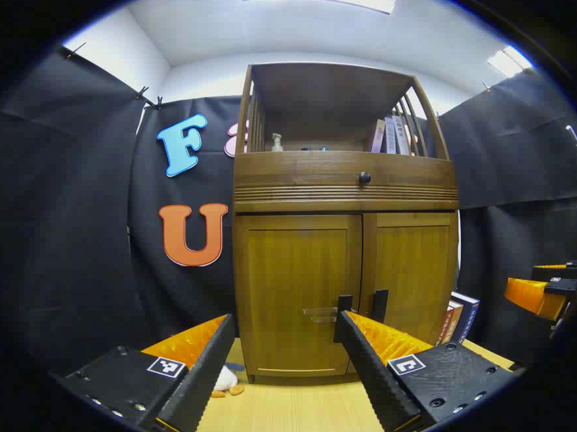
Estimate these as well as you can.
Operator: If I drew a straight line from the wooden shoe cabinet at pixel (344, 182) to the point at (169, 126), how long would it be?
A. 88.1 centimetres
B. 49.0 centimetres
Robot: A
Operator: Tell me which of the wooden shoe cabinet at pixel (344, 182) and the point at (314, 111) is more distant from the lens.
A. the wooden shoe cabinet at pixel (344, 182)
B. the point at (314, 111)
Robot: B
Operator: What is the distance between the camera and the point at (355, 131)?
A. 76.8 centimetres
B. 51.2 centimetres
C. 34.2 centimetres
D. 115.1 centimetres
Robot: A
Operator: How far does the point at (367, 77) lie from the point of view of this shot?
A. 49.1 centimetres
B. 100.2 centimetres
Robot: A
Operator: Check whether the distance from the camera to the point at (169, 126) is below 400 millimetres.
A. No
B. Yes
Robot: A
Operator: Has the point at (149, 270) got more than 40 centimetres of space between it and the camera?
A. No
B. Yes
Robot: B
